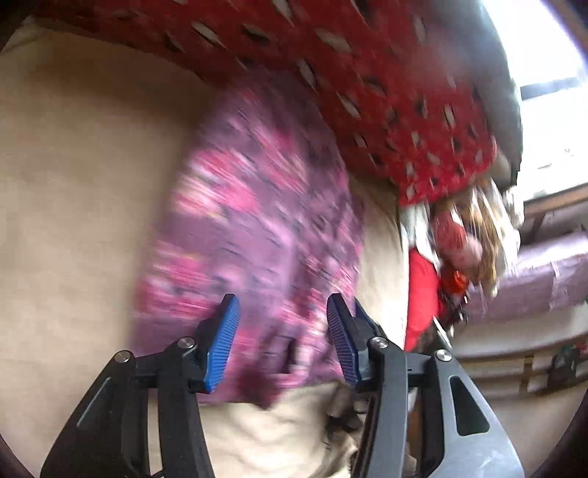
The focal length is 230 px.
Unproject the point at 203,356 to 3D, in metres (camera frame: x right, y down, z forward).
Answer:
(-0.030, 0.042, 0.071)

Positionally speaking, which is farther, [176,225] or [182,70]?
[182,70]

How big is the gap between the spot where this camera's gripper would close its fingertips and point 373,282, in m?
0.307

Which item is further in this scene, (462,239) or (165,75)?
(462,239)

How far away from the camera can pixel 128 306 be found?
0.143 metres

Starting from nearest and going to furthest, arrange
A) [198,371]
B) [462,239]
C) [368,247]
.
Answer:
1. [198,371]
2. [368,247]
3. [462,239]

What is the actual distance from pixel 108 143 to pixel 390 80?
0.305 meters

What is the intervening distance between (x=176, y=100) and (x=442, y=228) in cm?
83.4

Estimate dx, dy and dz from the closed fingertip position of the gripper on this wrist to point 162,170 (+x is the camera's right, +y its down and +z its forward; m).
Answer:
(-0.114, -0.101, 0.049)

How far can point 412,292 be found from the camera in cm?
61.5

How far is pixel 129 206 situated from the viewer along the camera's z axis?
0.511ft

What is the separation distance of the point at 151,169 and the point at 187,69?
0.483 ft

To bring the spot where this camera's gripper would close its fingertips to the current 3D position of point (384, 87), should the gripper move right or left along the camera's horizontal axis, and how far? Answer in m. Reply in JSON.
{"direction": "right", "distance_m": 0.116}

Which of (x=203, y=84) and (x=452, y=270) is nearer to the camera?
(x=203, y=84)

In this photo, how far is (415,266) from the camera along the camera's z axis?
2.081 ft

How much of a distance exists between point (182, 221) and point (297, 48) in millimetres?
208

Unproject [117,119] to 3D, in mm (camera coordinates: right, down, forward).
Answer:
(-163, -117, 147)

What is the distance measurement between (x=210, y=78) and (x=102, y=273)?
245mm

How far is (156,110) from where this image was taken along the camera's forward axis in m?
0.177

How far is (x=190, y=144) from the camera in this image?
0.659 feet

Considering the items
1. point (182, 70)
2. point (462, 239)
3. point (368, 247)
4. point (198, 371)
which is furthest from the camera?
point (462, 239)

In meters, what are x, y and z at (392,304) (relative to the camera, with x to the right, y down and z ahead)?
(0.219, 0.131, 0.424)

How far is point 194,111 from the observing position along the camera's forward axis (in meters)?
0.207

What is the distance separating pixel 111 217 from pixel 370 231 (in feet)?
1.317

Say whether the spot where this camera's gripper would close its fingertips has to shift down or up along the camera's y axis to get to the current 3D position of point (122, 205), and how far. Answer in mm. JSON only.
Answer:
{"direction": "up", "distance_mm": 65}

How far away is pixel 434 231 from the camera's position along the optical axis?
27.28 inches

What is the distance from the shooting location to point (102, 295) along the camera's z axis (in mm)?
129
